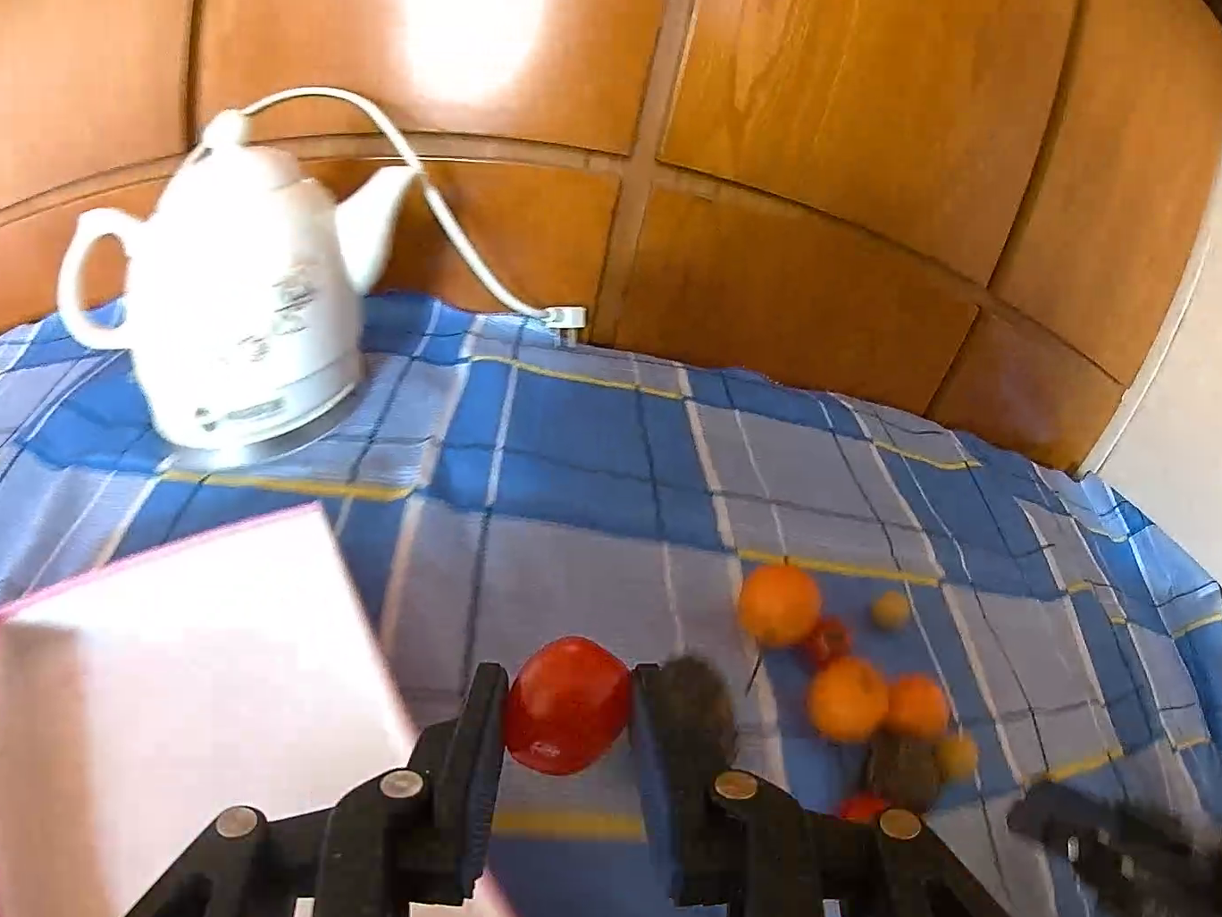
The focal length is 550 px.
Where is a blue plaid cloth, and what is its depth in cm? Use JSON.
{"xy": [512, 491], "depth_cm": 29.4}
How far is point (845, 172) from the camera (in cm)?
33.8
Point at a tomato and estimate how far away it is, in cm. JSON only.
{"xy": [566, 709], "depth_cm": 11.3}
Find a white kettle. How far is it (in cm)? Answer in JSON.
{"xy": [248, 269], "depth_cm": 21.8}
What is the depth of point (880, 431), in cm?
44.0
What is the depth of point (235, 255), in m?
0.211
